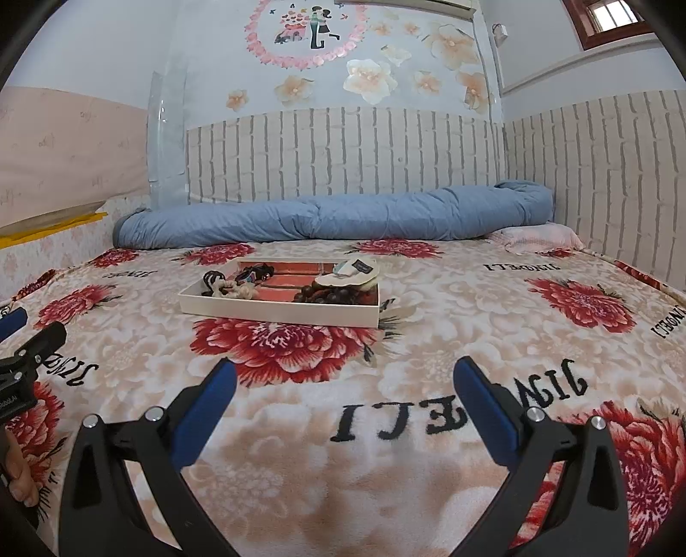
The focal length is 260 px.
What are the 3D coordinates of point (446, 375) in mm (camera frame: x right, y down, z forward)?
(109, 101, 253)

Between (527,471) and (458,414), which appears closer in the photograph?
(527,471)

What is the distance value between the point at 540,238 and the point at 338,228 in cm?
76.4

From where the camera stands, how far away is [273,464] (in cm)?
15.2

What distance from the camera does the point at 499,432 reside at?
6.3 cm

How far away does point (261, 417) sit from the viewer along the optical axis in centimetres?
20.4

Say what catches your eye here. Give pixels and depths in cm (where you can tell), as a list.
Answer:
- pale beaded bracelet (234, 291)
- shallow cream tray (275, 313): 36.8 cm
- pink pillow (540, 238): 77.5 cm
- flowered blanket (386, 429): 19.3 cm

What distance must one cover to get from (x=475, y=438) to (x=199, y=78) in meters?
1.851

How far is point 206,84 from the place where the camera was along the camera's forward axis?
1053mm

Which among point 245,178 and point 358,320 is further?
point 245,178

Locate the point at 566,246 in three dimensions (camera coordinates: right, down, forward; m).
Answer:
(0.870, -0.135, 0.756)

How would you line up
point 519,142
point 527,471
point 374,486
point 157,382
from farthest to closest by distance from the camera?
point 519,142 > point 157,382 > point 374,486 > point 527,471

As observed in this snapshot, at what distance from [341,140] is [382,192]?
13.63 inches

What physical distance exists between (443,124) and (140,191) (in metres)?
1.700

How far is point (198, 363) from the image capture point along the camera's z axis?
0.272 m

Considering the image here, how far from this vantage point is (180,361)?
0.271 m

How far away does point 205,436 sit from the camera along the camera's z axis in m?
0.071

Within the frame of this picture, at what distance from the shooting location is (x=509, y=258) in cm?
69.4
